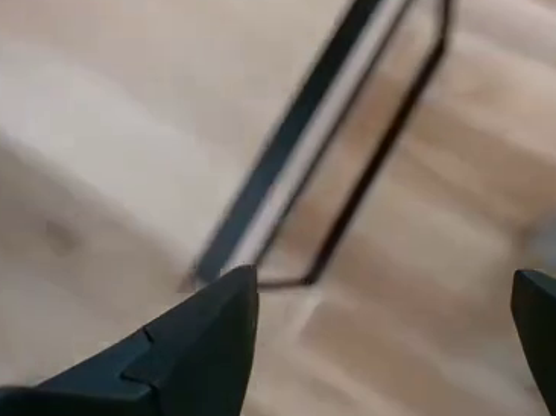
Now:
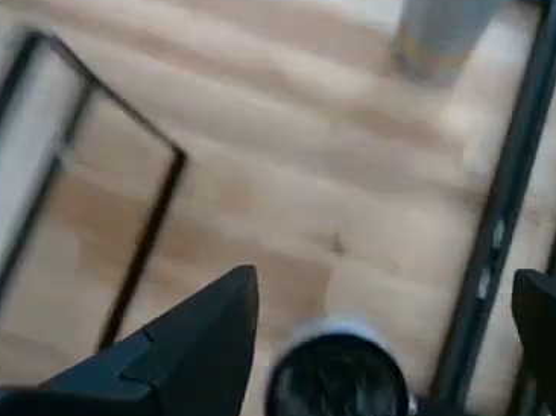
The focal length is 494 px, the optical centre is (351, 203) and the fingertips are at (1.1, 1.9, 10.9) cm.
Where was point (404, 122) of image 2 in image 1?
out of view
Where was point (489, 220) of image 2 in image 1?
out of view
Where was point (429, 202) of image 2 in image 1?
out of view
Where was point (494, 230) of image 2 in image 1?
out of view
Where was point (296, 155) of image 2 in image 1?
[555, 60]
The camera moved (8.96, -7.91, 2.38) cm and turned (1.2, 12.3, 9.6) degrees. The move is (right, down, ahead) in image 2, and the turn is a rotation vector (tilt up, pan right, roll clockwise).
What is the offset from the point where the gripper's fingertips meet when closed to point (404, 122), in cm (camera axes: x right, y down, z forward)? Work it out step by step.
Match in image 1: out of view, so can't triangulate
Estimated depth ≈ 36.5 cm
Right of the camera = (x - centre x) * depth / focal length = (404 - 351) * 36.5 / 494 = 3.9 cm
Down from the camera = (y - centre y) * depth / focal length = (122 - 203) * 36.5 / 494 = -6.0 cm
From the fingertips = (right, down, depth) - fingertips = (3.9, -6.0, 36.5) - (1.1, 1.9, 10.9) = (2.8, -7.9, 25.6) cm
Between the fingers? no
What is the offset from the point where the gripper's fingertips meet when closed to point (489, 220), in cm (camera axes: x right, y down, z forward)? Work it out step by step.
Match in image 1: out of view, so can't triangulate
Estimated depth ≈ 34.6 cm
Right of the camera = (x - centre x) * depth / focal length = (489 - 351) * 34.6 / 494 = 9.7 cm
Down from the camera = (y - centre y) * depth / focal length = (220 - 203) * 34.6 / 494 = 1.2 cm
From the fingertips = (right, down, depth) - fingertips = (9.7, 1.2, 34.6) - (1.1, 1.9, 10.9) = (8.6, -0.7, 23.7) cm
Between the fingers? no
